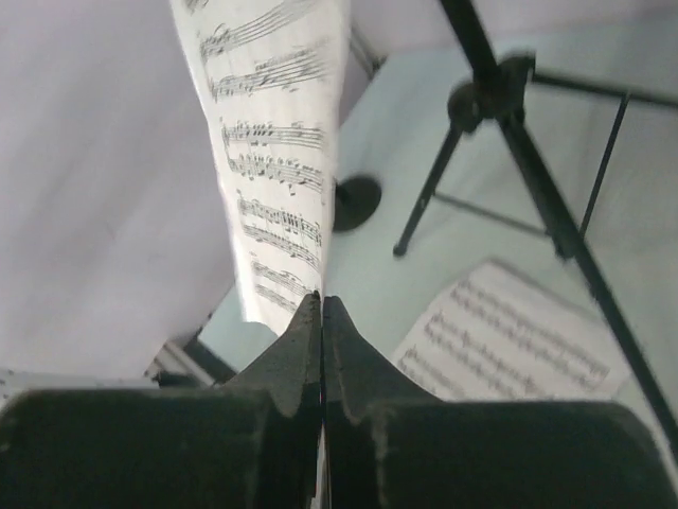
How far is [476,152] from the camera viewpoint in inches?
26.37

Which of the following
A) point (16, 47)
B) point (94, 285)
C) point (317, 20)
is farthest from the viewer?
point (94, 285)

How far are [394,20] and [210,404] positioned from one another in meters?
0.977

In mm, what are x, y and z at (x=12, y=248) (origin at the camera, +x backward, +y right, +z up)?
(-666, -490, 9)

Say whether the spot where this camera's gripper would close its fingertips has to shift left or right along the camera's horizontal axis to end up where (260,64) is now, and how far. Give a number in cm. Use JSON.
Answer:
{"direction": "left", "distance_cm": 2.4}

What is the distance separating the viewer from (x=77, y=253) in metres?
0.727

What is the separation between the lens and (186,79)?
0.781 metres

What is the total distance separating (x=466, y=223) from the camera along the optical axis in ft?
2.001

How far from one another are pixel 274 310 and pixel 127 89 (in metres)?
0.669

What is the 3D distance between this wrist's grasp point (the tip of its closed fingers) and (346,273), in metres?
0.536

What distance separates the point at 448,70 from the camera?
82.0 cm

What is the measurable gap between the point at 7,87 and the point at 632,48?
2.804 ft

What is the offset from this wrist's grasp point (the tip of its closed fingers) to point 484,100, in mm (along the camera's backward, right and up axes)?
(-178, 109, 127)

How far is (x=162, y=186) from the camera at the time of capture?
793 mm

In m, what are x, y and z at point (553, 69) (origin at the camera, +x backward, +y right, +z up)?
(-0.673, 0.314, 0.271)

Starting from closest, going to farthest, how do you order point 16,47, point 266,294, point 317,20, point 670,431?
point 317,20 < point 266,294 < point 670,431 < point 16,47

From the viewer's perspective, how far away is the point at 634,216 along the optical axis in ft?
1.599

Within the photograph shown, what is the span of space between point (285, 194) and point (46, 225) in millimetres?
669

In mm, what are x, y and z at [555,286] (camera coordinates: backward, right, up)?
(-494, 232, -35)

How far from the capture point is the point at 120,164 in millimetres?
741

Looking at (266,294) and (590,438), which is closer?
(590,438)

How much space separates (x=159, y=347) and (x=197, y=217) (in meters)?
0.255

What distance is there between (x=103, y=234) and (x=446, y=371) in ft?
1.925

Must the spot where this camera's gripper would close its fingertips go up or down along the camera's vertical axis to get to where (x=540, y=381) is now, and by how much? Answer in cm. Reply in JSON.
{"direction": "down", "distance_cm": 10.7}

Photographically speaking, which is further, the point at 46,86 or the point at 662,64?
the point at 46,86

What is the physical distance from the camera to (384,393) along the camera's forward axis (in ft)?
0.249

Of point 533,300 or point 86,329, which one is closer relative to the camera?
point 533,300
